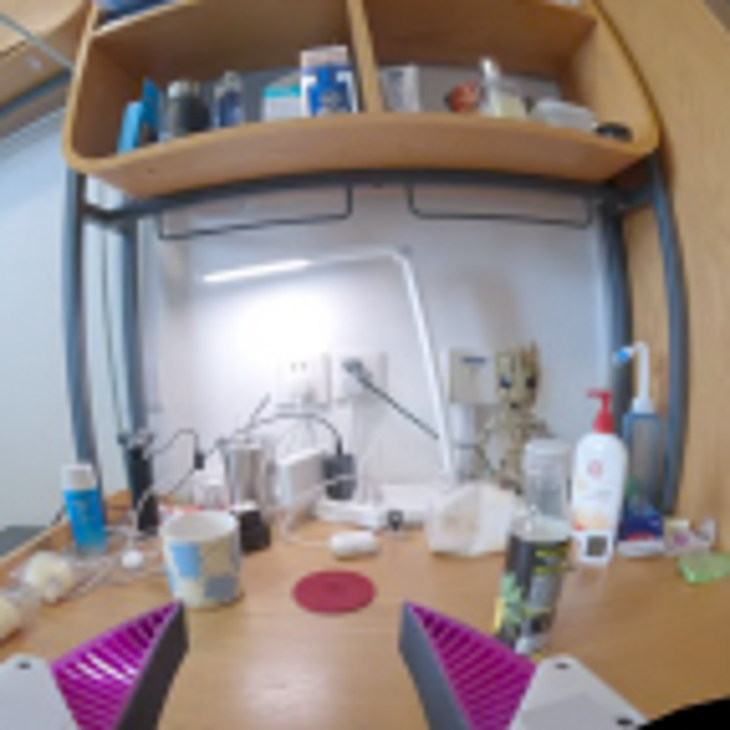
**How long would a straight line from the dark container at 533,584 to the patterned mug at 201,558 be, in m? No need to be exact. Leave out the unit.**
0.30

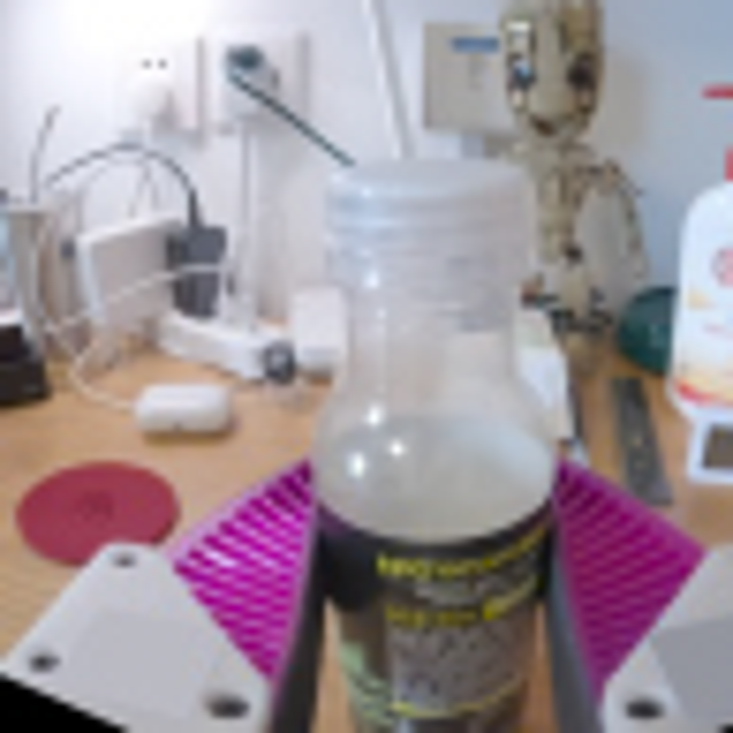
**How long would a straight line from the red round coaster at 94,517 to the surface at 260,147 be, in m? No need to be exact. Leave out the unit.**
0.36

